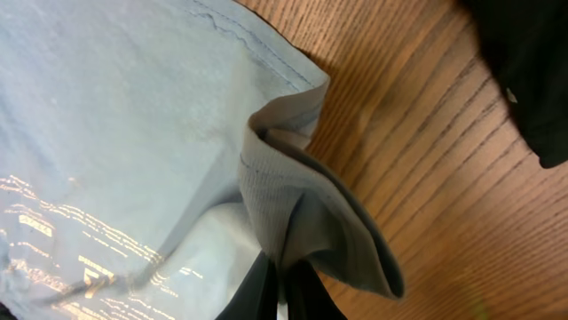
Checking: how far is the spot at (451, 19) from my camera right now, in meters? 0.122 meters.
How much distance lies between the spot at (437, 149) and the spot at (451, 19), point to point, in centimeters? 6.4 centimeters.
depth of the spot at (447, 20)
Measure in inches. 4.8 inches.
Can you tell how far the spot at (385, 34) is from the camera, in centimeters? 13.3 centimeters.
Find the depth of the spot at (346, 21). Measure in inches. 5.3 inches.
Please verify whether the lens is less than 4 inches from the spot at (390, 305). No.
